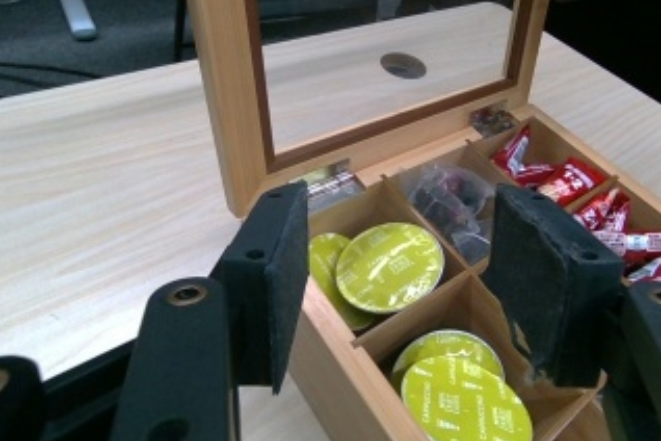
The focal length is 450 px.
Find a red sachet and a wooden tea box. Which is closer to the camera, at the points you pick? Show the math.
Red sachet: at (576, 177), depth: about 27.8 cm
Wooden tea box: at (350, 105), depth: about 24.1 cm
Comparison: 24.1 < 27.8
Closer: wooden tea box
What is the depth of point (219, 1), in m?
0.17
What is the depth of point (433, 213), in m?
0.24
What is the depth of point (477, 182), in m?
0.27
